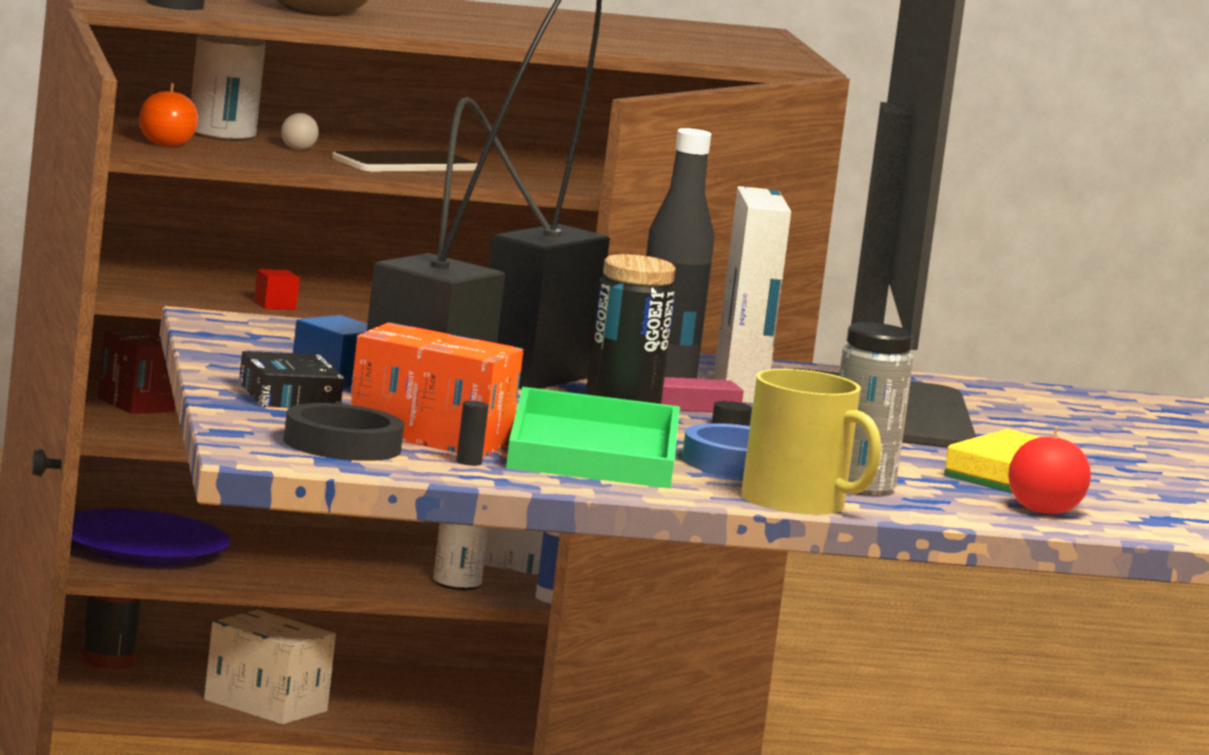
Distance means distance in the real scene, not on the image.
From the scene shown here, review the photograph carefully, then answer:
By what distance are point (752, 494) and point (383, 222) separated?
5.064ft

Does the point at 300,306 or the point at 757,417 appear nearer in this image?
the point at 757,417

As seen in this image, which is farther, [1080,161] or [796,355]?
[1080,161]

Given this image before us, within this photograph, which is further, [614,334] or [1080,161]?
[1080,161]

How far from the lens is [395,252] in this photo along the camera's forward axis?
18.915 feet

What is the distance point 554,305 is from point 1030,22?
2345 mm

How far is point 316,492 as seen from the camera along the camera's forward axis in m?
4.19

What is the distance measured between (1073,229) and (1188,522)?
2521mm

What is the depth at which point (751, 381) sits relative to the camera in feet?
15.23

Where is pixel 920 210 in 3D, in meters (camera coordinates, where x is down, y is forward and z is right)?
(-0.143, 4.407, 0.270)

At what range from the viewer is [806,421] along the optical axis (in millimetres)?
4248

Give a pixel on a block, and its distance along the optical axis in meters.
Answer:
(699, 394), 4.584 meters

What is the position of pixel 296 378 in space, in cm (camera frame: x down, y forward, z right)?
(0.1, 441.1, -26.4)

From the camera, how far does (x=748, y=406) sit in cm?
454.4

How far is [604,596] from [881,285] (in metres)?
0.83

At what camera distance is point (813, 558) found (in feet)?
21.79

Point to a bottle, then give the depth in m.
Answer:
(686, 249), 4.644 m

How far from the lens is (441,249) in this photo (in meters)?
4.47

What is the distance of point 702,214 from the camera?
465.1 centimetres
